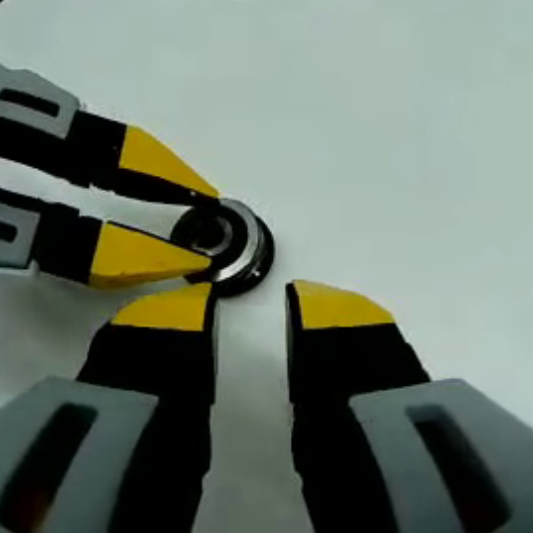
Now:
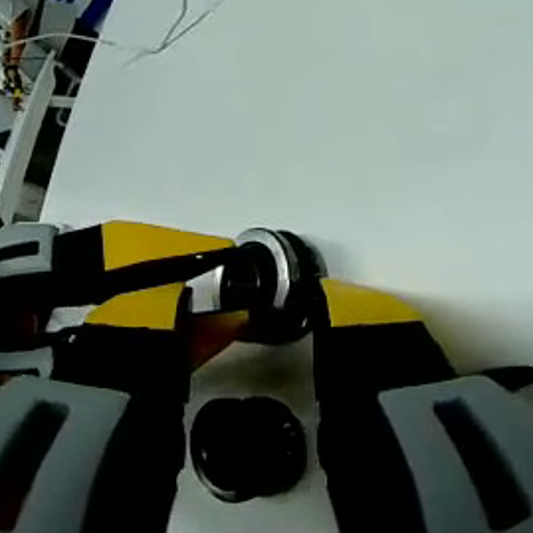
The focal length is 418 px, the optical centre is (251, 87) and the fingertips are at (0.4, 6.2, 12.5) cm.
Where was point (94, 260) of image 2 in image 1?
[108, 151]
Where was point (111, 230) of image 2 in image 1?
[133, 135]
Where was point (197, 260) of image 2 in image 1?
[188, 195]
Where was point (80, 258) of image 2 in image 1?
[91, 140]
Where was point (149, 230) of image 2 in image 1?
[162, 151]
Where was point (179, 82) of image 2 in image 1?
[180, 26]
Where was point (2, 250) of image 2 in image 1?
[16, 93]
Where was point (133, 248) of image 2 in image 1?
[146, 159]
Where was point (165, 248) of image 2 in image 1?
[171, 173]
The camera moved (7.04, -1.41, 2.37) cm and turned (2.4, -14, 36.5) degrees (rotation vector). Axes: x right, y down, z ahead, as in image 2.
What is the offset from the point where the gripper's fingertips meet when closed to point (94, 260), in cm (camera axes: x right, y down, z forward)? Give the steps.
In image 1: (108, 151)
Lens distortion: too large to triangulate
Depth by eye ≈ 13.1 cm
Right of the camera ≈ -5.5 cm
Down from the camera ≈ 6.1 cm
From the fingertips = (right, down, depth) - fingertips = (-5.5, 6.1, 13.1) - (0.4, 6.2, 12.5) = (-5.9, -0.1, 0.6) cm
Between the fingers? no
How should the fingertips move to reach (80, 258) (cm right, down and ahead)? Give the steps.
In image 1: (91, 140)
Lens distortion: too large to triangulate
Depth by eye ≈ 13.2 cm
Right of the camera ≈ -6.1 cm
Down from the camera ≈ 6.1 cm
From the fingertips = (right, down, depth) - fingertips = (-6.1, 6.1, 13.2) - (0.4, 6.2, 12.5) = (-6.5, -0.1, 0.7) cm
Between the fingers? no
